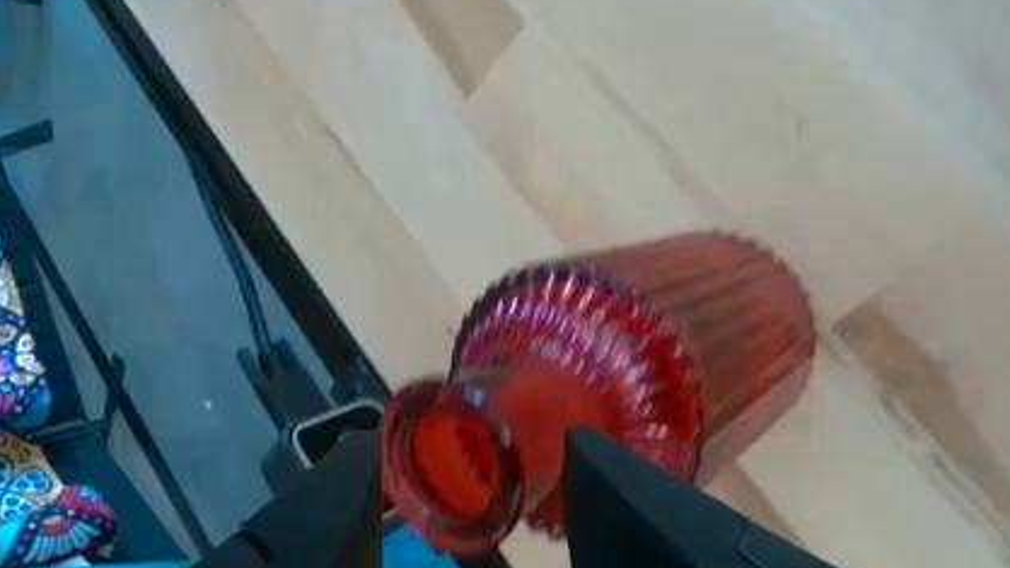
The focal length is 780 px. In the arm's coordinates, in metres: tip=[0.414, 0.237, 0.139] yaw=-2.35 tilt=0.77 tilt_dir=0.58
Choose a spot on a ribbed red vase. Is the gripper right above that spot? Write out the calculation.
Ribbed red vase: pixel (639, 342)
Where the gripper would land: (628, 392)
Error right in the picture ≈ -0.001 m
Error up in the picture ≈ 0.008 m
Picture right, in the arm's axes = (cos(yaw), sin(yaw)) = (cos(-2.35), sin(-2.35)) = (-0.703, -0.711)
Picture up, in the arm's axes = (-sin(yaw), cos(yaw)) = (0.711, -0.703)
Move = error right × picture right + error up × picture up = -0.001 × (-0.703, -0.711) + 0.008 × (0.711, -0.703) = (0.006, -0.005) m
Target = tip + move = (0.414, 0.237) + (0.006, -0.005) = (0.420, 0.232) m
Length of the move = √(0.006² + (-0.005)²) = 0.008 m
Lined up (within 0.02 m)? 0.008 < 0.02, so yes
